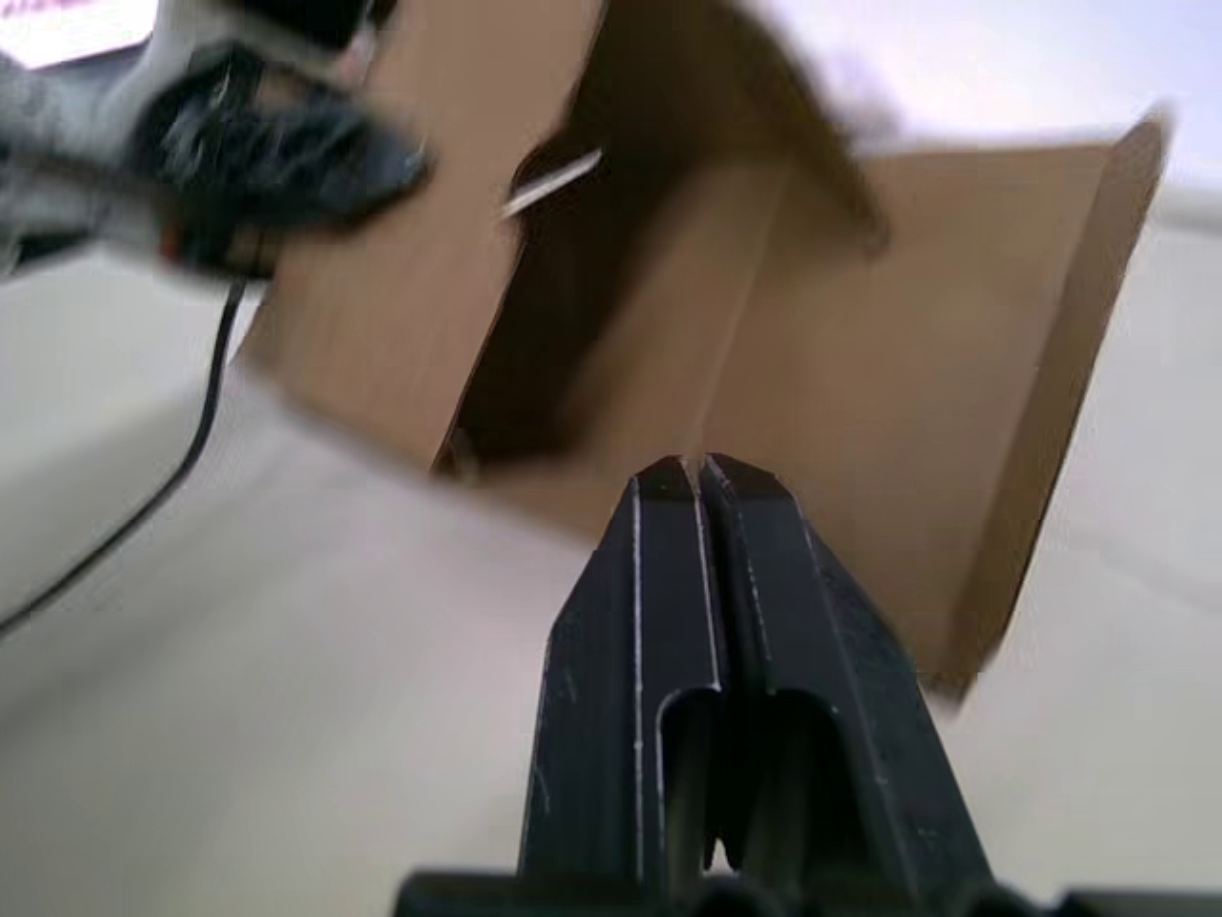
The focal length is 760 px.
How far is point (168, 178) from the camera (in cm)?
15.7
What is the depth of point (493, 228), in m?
0.124
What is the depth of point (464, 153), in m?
0.131
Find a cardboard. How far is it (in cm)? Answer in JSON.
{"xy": [757, 253], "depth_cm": 14.2}
